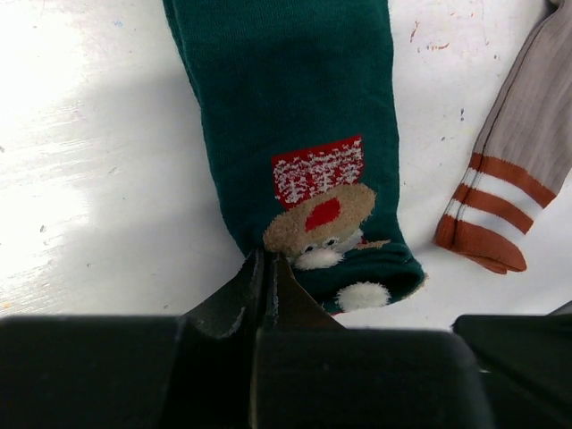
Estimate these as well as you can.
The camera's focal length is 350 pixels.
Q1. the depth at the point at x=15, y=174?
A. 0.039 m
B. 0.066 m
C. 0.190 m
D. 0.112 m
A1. D

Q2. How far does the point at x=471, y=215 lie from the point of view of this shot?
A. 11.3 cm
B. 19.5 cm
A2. B

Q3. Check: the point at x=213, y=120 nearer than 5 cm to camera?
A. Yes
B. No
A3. B

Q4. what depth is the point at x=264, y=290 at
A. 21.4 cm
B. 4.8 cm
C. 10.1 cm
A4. C

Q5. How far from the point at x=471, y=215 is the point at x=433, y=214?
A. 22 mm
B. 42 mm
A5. A

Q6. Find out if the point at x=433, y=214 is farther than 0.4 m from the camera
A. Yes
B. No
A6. B

